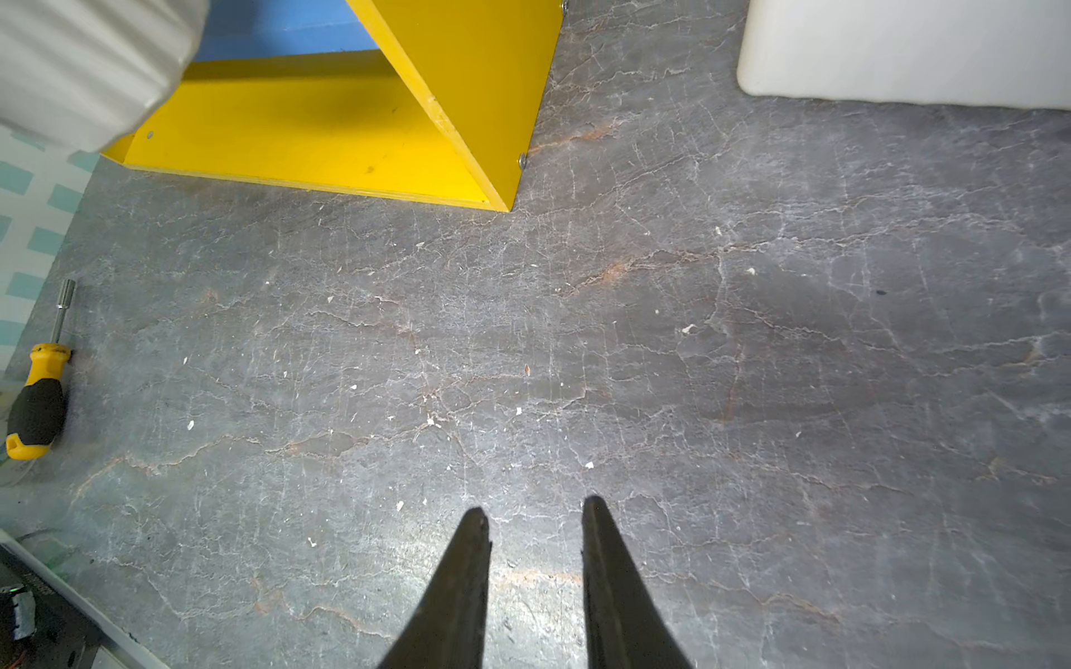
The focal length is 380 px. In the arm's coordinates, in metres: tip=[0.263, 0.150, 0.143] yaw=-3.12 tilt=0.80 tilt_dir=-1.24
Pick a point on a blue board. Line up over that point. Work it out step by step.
Blue board: at (254, 29)
Spot straight below the gripper: (597, 486)
Error right in the image ~ -0.138 m
Error up in the image ~ 0.199 m
Image right, in the arm's axes = (cos(yaw), sin(yaw)) = (cos(-3.12), sin(-3.12)) = (-1.000, -0.022)
Image up, in the arm's axes = (-sin(yaw), cos(yaw)) = (0.022, -1.000)
Move = error right * image right + error up * image up = -0.138 * (-1.000, -0.022) + 0.199 * (0.022, -1.000) = (0.142, -0.196) m
New position = tip + move = (0.263, 0.150) + (0.142, -0.196) = (0.405, -0.046) m
Distance to move = sqrt(0.142**2 + (-0.196)**2) = 0.242 m
Lined up before the move (within 0.02 m)? 0.242 >= 0.02, so no
